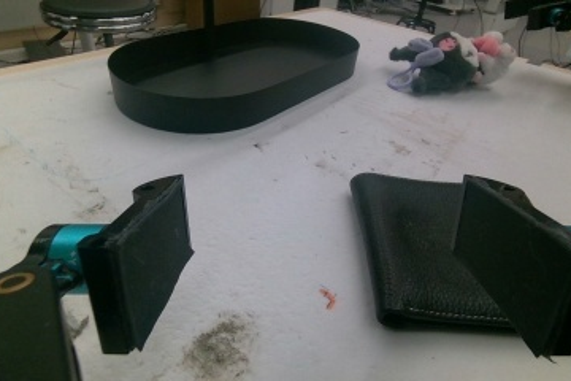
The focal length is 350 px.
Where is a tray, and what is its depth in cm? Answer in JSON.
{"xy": [205, 81], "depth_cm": 34.6}
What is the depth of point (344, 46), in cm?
43.1
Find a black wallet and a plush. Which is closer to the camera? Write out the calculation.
Black wallet: pixel (429, 292), depth ≈ 16.0 cm
Plush: pixel (454, 61), depth ≈ 37.1 cm
Compare the depths: 16.0 < 37.1
Answer: black wallet
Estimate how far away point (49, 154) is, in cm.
23.1
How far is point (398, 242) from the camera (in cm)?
18.4
